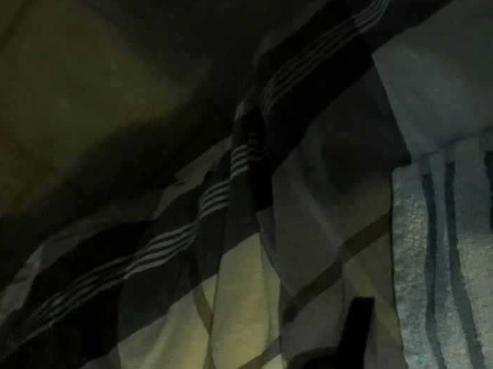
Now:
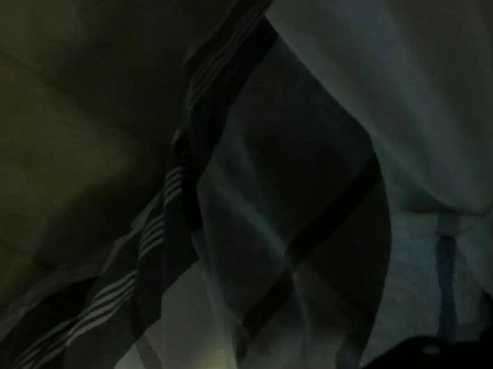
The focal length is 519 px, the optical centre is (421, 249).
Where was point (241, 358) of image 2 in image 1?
[287, 322]
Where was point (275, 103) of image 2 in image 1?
[352, 126]
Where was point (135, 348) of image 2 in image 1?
[191, 295]
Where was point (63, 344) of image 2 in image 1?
[121, 277]
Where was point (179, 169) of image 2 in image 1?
[247, 149]
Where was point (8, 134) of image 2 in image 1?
[63, 61]
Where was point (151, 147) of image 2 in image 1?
[193, 97]
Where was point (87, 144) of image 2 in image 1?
[134, 83]
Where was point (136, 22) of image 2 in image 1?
out of view
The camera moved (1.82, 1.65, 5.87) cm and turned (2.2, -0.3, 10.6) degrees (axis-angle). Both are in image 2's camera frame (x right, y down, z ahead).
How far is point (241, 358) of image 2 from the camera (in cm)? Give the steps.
Same point in image 1: (287, 322)
Lens distortion: small
With the camera's turn undone = (287, 322) rotated by (-2.2, 0.3, -10.6) degrees = (307, 366)
Parallax in x = 307 − 241 = 66 px
Pixels from centre = 307 − 421 = -114 px
Depth = (focal length × move right − pixels from centre × move ahead) ÷ parallax = (519 × 1.82 − (-114) × 5.87) ÷ 66 = (944.58 − (-669.18)) ÷ 66 = 1613.76 ÷ 66 = 24.5 cm
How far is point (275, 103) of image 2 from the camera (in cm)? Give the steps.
Same point in image 1: (352, 126)
Lens distortion: small
With the camera's turn undone = (352, 126) rotated by (-2.2, 0.3, -10.6) degrees = (336, 161)
Parallax in x = 336 − 275 = 61 px
Pixels from centre = 336 − 421 = -85 px
Depth = (focal length × move right − pixels from centre × move ahead) ÷ parallax = (519 × 1.82 − (-85) × 5.87) ÷ 61 = (944.58 − (-498.95)) ÷ 61 = 1443.53 ÷ 61 = 23.7 cm
